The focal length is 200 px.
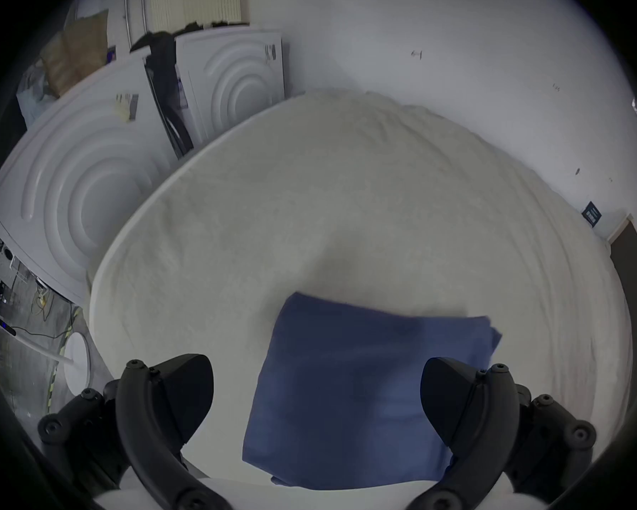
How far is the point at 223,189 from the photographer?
0.32 meters

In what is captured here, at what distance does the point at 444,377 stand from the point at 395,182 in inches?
12.76

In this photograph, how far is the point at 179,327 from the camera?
0.20 metres

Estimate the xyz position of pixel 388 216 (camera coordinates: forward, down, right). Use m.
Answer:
(0.284, -0.057, 0.103)

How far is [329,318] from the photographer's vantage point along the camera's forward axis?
17.8 centimetres

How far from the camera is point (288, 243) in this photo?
26.1cm

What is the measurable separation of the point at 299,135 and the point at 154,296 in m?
0.42

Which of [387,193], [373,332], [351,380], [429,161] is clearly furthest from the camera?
[429,161]

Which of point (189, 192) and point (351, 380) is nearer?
point (351, 380)

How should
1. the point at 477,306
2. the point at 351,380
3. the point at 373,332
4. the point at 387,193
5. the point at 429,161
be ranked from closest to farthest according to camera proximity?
the point at 351,380 < the point at 373,332 < the point at 477,306 < the point at 387,193 < the point at 429,161

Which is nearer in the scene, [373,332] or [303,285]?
[373,332]

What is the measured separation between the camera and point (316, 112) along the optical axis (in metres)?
0.50

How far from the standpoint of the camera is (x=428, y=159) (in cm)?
37.8

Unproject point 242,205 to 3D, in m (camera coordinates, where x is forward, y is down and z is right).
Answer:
(0.296, -0.078, -0.119)

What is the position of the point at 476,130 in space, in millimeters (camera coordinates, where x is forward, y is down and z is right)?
(616, -572, 712)

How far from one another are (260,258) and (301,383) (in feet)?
0.51

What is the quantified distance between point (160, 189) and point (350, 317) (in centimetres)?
44.1

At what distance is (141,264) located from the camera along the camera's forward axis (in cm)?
24.3

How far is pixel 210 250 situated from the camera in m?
0.26

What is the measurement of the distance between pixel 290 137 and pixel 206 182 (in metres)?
0.21

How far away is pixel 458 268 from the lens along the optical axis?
9.47 inches

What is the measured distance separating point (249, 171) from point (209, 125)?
44.8cm

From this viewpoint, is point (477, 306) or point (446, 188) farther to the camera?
point (446, 188)
